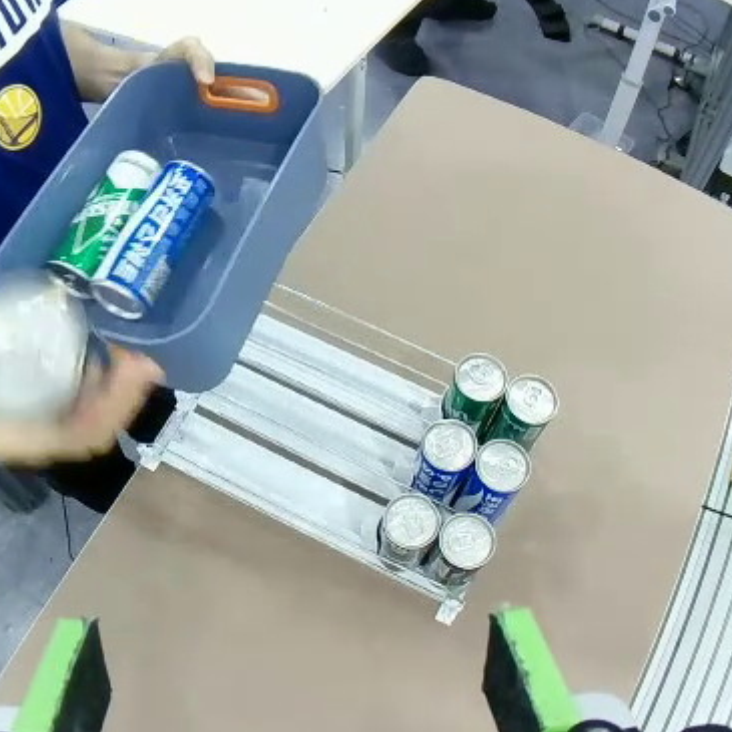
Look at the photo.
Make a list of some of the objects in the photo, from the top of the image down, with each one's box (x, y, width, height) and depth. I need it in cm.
1. green can: [46, 150, 114, 147]; 55.9 cm
2. blue can: [90, 160, 125, 159]; 55.0 cm
3. white metal rack: [142, 317, 333, 307]; 80.1 cm
4. green can: [441, 353, 68, 78]; 66.8 cm
5. green can: [485, 375, 75, 74]; 66.0 cm
6. blue can: [411, 421, 66, 82]; 64.2 cm
7. blue can: [451, 439, 80, 84]; 63.3 cm

